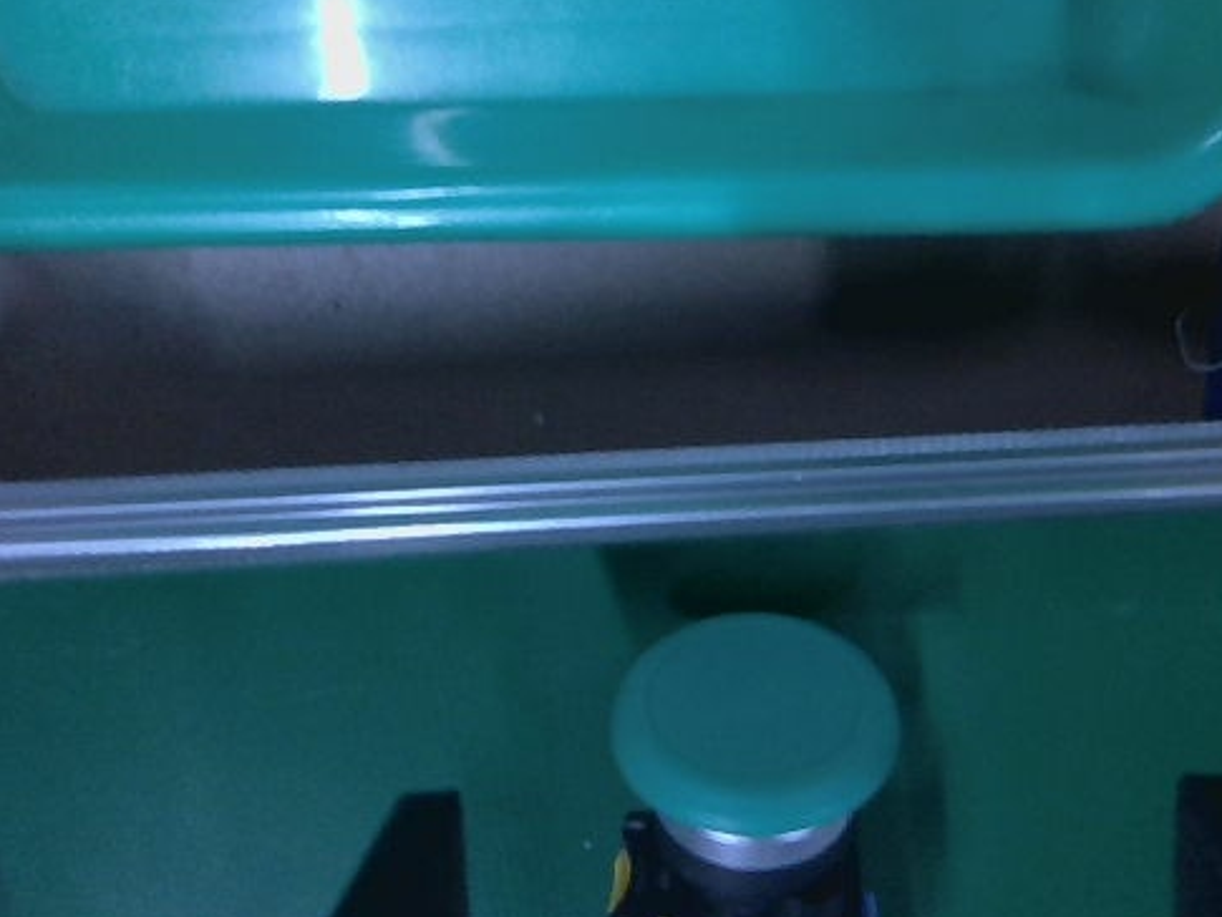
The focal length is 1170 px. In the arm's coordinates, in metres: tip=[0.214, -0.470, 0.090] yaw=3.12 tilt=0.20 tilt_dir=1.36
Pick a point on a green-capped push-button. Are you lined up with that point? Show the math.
Green-capped push-button: pixel (757, 726)
Going straight down, the gripper lands at: (813, 805)
Error right in the picture ≈ -0.007 m
Error up in the picture ≈ 0.007 m
Picture right, in the arm's axes = (cos(yaw), sin(yaw)) = (cos(3.12), sin(3.12)) = (-1.000, 0.022)
Picture up, in the arm's axes = (-sin(yaw), cos(yaw)) = (-0.022, -1.000)
Move = error right · picture right + error up · picture up = -0.007 · (-1.000, 0.022) + 0.007 · (-0.022, -1.000) = (0.007, -0.007) m
New position = tip + move = (0.214, -0.470) + (0.007, -0.007) = (0.221, -0.477) m
Distance to move = √(0.007² + (-0.007)²) = 0.010 m
Lined up (within 0.02 m)? 0.010 < 0.02, so yes
